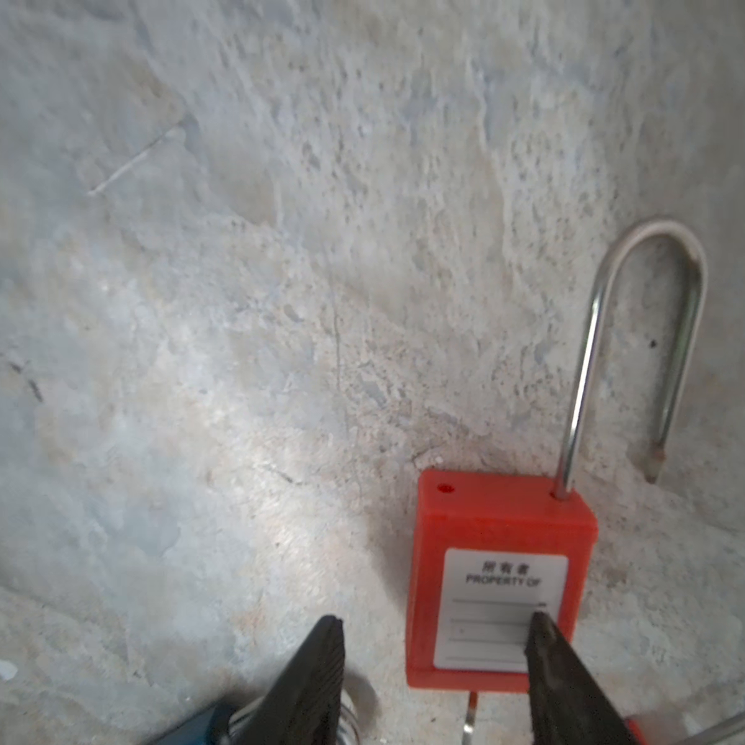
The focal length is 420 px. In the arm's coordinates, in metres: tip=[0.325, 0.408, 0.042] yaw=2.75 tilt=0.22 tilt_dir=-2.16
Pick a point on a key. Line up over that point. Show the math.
Key: pixel (470, 713)
Spot straight below the gripper: (418, 636)
Gap right in the picture ≈ 0.017 m
Gap up in the picture ≈ -0.047 m
Picture right, in the arm's axes = (cos(yaw), sin(yaw)) = (cos(2.75), sin(2.75)) = (-0.924, 0.382)
Picture up, in the arm's axes = (-sin(yaw), cos(yaw)) = (-0.382, -0.924)
Move = gap right × picture right + gap up × picture up = 0.017 × (-0.924, 0.382) + (-0.047) × (-0.382, -0.924) = (0.002, 0.050) m
Goal = tip + move = (0.325, 0.408) + (0.002, 0.050) = (0.327, 0.458) m
Length of the move = √(0.002² + 0.050²) = 0.050 m
Lined up to begin with (within 0.02 m)? 0.050 ≥ 0.02, so no
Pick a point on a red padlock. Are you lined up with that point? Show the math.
Red padlock: pixel (496, 581)
Spot straight below the gripper: (418, 636)
Gap right in the picture ≈ 0.017 m
Gap up in the picture ≈ 0.014 m
Picture right, in the arm's axes = (cos(yaw), sin(yaw)) = (cos(2.75), sin(2.75)) = (-0.924, 0.382)
Picture up, in the arm's axes = (-sin(yaw), cos(yaw)) = (-0.382, -0.924)
Move = gap right × picture right + gap up × picture up = 0.017 × (-0.924, 0.382) + 0.014 × (-0.382, -0.924) = (-0.021, -0.006) m
Goal = tip + move = (0.325, 0.408) + (-0.021, -0.006) = (0.304, 0.402) m
Length of the move = √((-0.021)² + (-0.006)²) = 0.022 m
Lined up (within 0.02 m)? 0.022 ≥ 0.02, so no
